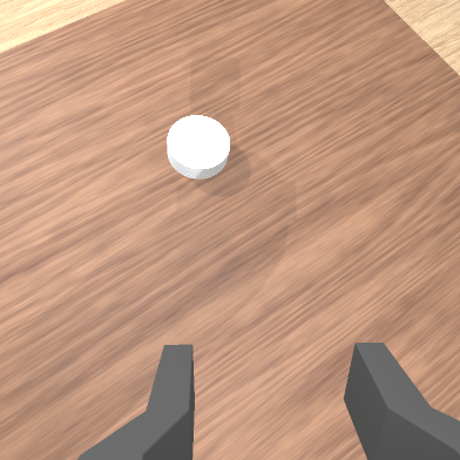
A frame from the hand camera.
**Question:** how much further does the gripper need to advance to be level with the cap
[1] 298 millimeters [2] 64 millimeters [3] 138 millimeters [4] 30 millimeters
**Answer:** 1

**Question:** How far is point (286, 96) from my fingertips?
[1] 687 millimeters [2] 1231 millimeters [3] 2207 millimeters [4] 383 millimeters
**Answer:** 4

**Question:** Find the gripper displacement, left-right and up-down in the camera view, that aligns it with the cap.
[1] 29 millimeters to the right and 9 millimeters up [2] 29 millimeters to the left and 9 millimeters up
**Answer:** 2

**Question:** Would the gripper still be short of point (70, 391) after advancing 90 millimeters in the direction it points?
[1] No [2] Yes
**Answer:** 2

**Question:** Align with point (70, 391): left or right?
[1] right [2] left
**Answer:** 2

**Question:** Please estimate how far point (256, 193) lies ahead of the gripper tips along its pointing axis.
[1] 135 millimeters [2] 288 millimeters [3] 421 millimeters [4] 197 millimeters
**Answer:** 2

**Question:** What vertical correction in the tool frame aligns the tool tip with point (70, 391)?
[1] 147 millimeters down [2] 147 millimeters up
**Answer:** 1

